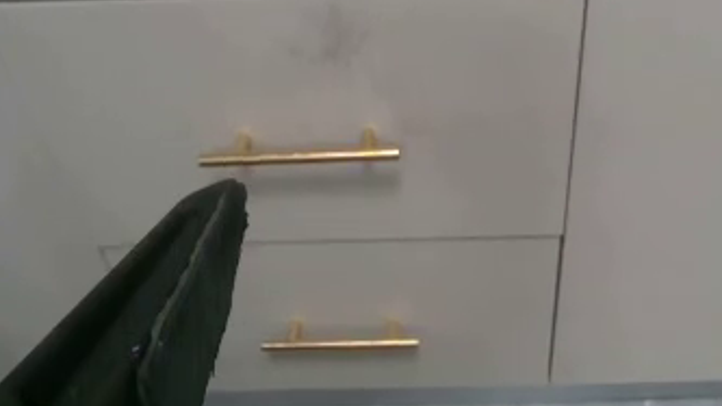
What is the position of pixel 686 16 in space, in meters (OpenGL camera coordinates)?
(0.201, 0.117, -0.420)

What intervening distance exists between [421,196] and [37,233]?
31.3cm

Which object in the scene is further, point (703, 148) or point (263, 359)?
point (263, 359)

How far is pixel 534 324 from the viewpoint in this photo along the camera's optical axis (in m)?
0.616

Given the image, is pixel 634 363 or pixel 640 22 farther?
pixel 634 363

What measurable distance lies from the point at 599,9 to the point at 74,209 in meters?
0.418

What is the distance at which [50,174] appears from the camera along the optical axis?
0.565m

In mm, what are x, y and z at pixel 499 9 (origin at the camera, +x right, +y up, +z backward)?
(86, 119, -432)

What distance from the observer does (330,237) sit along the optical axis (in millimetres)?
571

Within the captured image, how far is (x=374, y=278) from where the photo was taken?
1.964 ft

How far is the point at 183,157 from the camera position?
1.763 feet

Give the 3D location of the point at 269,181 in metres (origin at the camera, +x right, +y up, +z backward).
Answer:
(-0.065, 0.016, -0.542)

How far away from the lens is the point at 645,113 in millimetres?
467

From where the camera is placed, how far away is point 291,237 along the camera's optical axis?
1.891 feet

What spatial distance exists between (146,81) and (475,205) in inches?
9.63

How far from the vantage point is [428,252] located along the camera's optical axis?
0.571 metres

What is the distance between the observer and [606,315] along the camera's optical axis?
1.975 ft

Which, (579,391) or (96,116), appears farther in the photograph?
(579,391)

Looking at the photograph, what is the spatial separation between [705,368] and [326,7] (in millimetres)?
484

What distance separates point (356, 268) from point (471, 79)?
0.659ft

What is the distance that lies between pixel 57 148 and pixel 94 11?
0.124 meters
